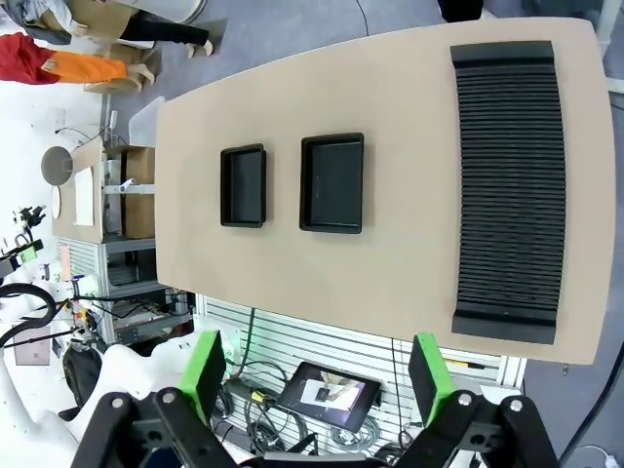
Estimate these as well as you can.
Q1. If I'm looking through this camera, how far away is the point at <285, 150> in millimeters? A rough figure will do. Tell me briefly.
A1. Estimated at 752 millimetres.

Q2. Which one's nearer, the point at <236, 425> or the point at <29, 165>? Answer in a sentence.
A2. The point at <236, 425> is in front.

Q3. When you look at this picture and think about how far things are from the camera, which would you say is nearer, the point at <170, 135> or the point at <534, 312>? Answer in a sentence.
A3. That's the point at <534, 312>.

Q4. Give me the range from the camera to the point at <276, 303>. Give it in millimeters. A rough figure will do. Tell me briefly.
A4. Around 807 millimetres.

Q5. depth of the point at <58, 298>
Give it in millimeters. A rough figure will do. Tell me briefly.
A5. 1567 millimetres or so.

